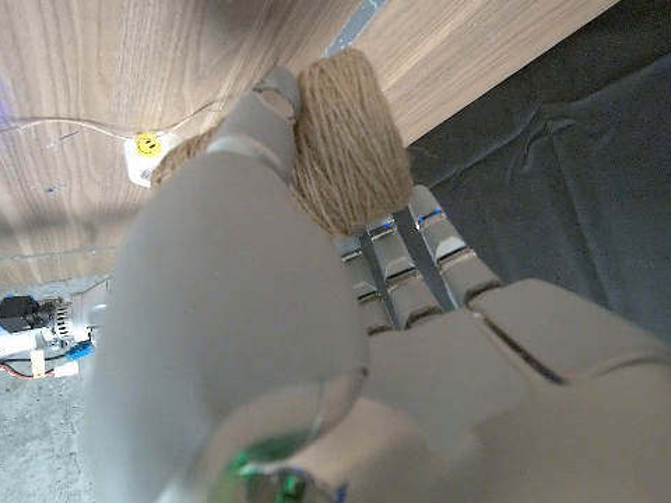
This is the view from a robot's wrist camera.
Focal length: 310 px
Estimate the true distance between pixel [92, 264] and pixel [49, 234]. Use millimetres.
226 mm

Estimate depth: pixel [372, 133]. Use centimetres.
10.7 cm

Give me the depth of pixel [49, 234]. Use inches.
18.6 in

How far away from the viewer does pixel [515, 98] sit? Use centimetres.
41.6 cm

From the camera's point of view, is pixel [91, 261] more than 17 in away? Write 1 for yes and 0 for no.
1

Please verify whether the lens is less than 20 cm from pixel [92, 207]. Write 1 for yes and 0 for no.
0

